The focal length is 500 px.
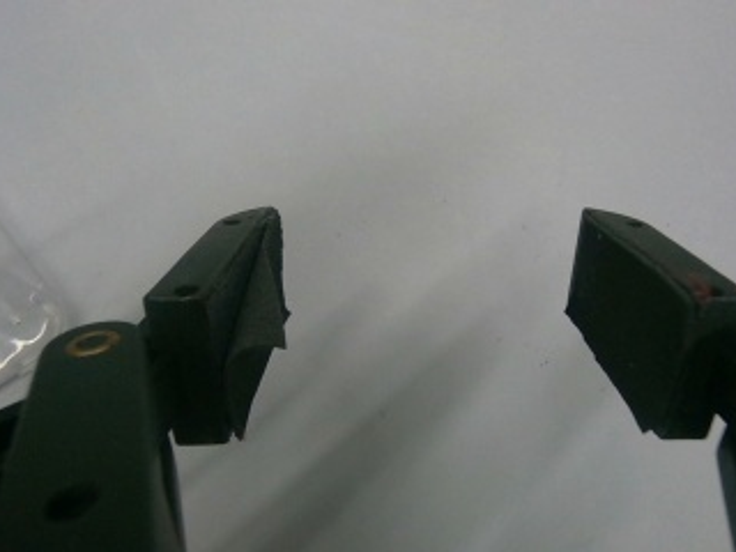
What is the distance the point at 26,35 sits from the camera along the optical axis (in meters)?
0.14

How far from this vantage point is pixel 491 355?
0.13 metres

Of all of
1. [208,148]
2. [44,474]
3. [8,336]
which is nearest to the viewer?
[44,474]

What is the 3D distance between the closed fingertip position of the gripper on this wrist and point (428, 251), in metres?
0.03

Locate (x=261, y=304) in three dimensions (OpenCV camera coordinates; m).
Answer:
(-0.019, 0.005, 0.092)

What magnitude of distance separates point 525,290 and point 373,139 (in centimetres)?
6.1

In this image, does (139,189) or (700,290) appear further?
(139,189)

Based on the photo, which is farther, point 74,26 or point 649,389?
point 74,26

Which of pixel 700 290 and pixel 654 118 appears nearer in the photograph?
pixel 700 290

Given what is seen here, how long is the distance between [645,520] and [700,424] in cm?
5.4

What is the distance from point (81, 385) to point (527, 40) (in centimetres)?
16.2

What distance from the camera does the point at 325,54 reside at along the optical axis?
6.02 inches

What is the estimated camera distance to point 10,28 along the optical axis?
145 millimetres

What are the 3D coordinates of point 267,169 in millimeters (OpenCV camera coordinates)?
(-27, -29, 138)

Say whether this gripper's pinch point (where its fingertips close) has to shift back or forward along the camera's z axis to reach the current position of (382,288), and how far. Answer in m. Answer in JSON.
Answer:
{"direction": "forward", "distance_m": 0.022}

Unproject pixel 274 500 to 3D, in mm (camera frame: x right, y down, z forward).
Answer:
(-20, 49, 111)

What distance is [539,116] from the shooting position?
15.3cm

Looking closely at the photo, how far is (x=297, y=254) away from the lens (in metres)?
0.13

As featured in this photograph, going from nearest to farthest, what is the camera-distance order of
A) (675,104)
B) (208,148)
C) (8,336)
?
1. (8,336)
2. (208,148)
3. (675,104)

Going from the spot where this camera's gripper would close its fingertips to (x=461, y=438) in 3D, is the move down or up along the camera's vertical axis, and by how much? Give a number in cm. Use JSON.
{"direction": "down", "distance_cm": 4.3}

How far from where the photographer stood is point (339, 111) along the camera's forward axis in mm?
146

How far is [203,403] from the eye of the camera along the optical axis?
3.08 inches

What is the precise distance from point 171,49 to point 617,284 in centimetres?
13.6

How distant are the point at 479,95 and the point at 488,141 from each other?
1.7cm

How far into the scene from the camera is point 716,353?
0.07 metres

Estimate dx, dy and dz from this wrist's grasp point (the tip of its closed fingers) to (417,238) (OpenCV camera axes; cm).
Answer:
(0.1, -0.6, 2.8)

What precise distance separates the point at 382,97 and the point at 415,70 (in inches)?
0.61
